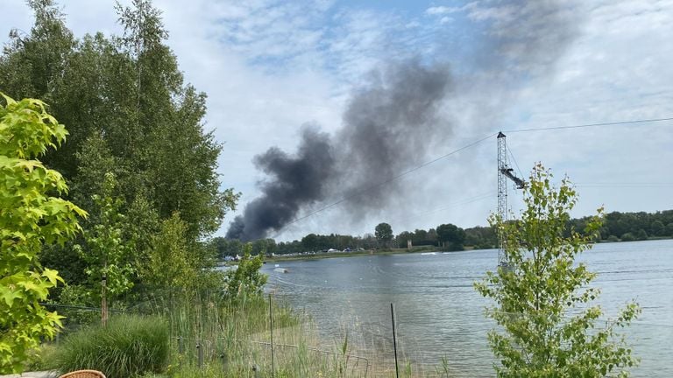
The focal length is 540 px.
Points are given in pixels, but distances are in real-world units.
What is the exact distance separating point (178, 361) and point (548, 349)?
676 centimetres

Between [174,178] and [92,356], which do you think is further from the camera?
[174,178]

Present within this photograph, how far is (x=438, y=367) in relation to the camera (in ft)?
34.6

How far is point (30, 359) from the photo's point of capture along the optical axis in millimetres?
4855

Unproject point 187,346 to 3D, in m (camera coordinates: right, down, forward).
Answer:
(-2.73, 2.87, 9.85)

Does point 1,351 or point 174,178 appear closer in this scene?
point 1,351

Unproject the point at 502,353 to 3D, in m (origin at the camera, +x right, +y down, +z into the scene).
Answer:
(1.68, 1.67, 5.46)

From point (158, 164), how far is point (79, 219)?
3.21 m

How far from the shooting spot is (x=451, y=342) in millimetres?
13195

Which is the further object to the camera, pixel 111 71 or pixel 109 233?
pixel 111 71

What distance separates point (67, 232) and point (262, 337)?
515 centimetres

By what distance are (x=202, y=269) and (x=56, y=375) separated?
1201 cm

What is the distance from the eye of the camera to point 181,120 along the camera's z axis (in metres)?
21.6

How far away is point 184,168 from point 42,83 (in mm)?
7071

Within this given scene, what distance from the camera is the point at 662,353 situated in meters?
7.80

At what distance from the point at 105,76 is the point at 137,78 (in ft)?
4.12

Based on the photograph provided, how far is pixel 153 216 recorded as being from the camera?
57.4 ft

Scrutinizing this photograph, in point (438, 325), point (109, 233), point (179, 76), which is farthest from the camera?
point (179, 76)

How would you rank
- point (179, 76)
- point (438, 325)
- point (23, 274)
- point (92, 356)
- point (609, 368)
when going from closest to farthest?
point (23, 274)
point (609, 368)
point (92, 356)
point (438, 325)
point (179, 76)

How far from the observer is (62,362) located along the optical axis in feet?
29.5

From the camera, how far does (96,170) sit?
17.9 meters

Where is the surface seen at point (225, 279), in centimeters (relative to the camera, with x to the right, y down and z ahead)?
(-400, 327, 1945)

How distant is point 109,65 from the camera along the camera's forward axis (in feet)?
69.7
